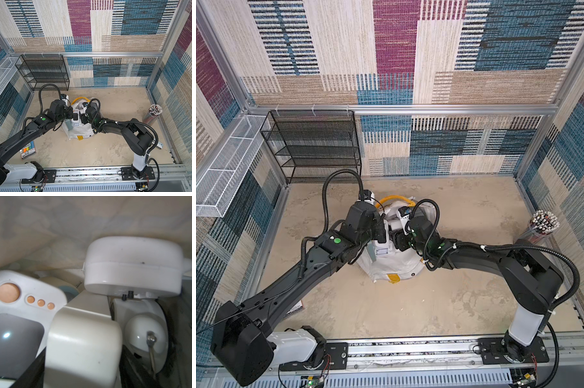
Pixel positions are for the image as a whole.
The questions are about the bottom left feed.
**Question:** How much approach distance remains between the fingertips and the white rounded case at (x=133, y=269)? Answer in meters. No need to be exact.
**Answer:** Approximately 0.01 m.

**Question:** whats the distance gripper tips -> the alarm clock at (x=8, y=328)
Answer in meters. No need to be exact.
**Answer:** That's about 0.07 m.

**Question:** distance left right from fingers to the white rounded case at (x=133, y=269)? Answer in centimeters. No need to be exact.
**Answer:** About 3 cm to the right.

